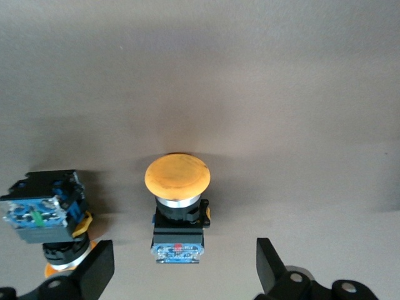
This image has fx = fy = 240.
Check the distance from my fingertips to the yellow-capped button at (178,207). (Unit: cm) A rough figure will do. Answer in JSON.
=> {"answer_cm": 4}
